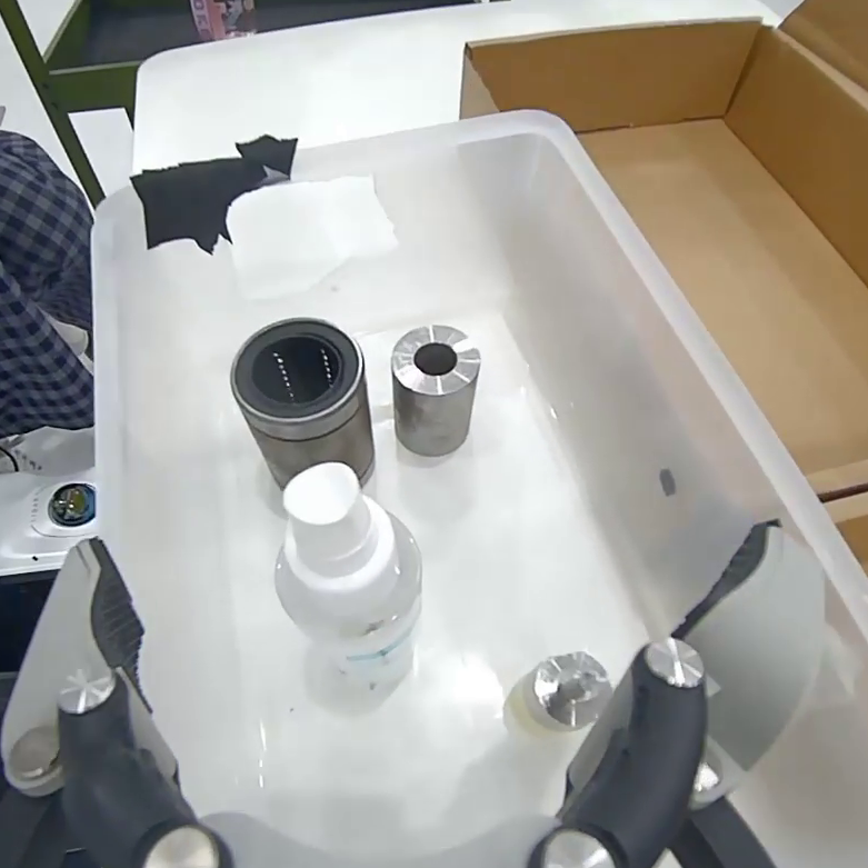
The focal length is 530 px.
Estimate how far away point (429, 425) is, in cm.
23.7
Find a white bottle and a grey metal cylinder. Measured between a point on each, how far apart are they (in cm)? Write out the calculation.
White bottle: pixel (350, 565), depth ≈ 12.4 cm
Grey metal cylinder: pixel (435, 361), depth ≈ 23.1 cm
Gap across the image ≈ 8.0 cm
Depth gap = 23.1 − 12.4 = 10.7 cm
Straight-line distance = √(gap across the image² + depth gap²) = √(8.0² + 10.7²) = 13.4 cm
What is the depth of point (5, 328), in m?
0.484
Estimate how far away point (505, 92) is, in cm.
33.0
